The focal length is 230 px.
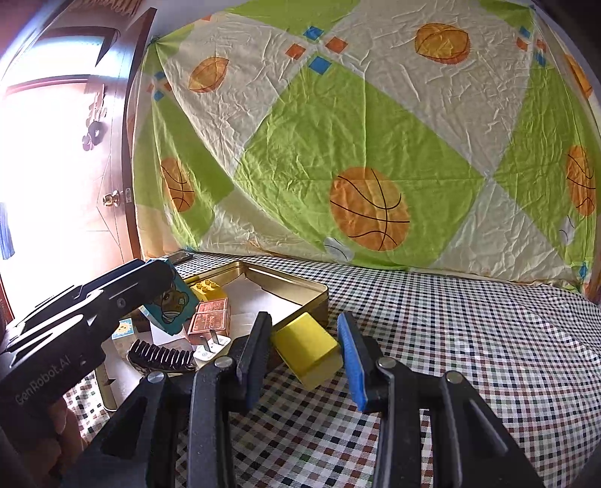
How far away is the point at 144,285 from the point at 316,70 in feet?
1.588

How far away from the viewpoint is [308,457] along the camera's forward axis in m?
0.126

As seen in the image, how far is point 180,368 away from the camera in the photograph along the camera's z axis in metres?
0.165

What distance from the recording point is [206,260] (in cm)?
56.9

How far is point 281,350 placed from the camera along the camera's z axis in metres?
0.105

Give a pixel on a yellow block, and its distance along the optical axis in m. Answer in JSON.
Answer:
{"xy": [306, 347], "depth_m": 0.104}

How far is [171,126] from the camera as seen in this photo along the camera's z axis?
514 mm

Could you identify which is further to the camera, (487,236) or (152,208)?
(152,208)

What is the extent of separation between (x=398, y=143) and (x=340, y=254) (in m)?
0.259

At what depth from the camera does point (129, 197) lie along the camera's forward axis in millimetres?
646

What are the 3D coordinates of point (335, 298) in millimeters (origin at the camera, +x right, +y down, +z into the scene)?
(54, 66, 371)

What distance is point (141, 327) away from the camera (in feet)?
0.834

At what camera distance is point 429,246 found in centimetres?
39.6

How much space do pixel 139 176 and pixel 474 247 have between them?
94.2cm

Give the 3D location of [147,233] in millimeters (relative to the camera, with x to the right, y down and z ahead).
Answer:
(-535, -85, 659)

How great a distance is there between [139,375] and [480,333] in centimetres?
42.8

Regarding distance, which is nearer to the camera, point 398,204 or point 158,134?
point 398,204

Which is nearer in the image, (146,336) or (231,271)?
(146,336)
